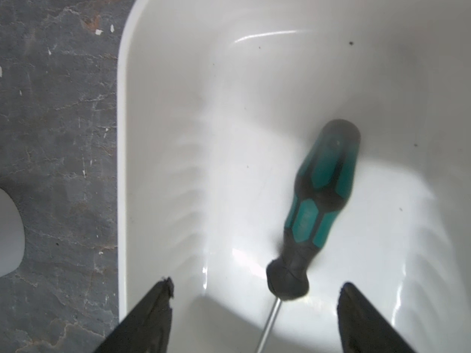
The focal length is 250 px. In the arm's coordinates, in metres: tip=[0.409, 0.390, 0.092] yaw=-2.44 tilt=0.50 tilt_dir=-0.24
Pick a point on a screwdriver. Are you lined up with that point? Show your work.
Screwdriver: at (316, 204)
Going straight down, the gripper lands at: (290, 240)
Gap right in the image ≈ 0.014 m
Gap up in the image ≈ 0.022 m
Image right, in the arm's axes = (cos(yaw), sin(yaw)) = (cos(-2.44), sin(-2.44)) = (-0.764, -0.645)
Image up, in the arm's axes = (-sin(yaw), cos(yaw)) = (0.645, -0.764)
Move = gap right × image right + gap up × image up = 0.014 × (-0.764, -0.645) + 0.022 × (0.645, -0.764) = (0.003, -0.026) m
New position = tip + move = (0.409, 0.390) + (0.003, -0.026) = (0.412, 0.364) m
Distance to move = √(0.003² + (-0.026)²) = 0.026 m
Lined up (within 0.02 m)? 0.026 ≥ 0.02, so no
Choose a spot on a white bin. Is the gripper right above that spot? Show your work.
White bin: at (164, 99)
Going straight down, the gripper lands at: (290, 240)
Gap right in the image ≈ -0.064 m
Gap up in the image ≈ 0.072 m
Image right, in the arm's axes = (cos(yaw), sin(yaw)) = (cos(-2.44), sin(-2.44)) = (-0.764, -0.645)
Image up, in the arm's axes = (-sin(yaw), cos(yaw)) = (0.645, -0.764)
Move = gap right × image right + gap up × image up = -0.064 × (-0.764, -0.645) + 0.072 × (0.645, -0.764) = (0.095, -0.014) m
New position = tip + move = (0.409, 0.390) + (0.095, -0.014) = (0.504, 0.376) m
Distance to move = √(0.095² + (-0.014)²) = 0.096 m
Lined up (within 0.02 m)? 0.096 ≥ 0.02, so no
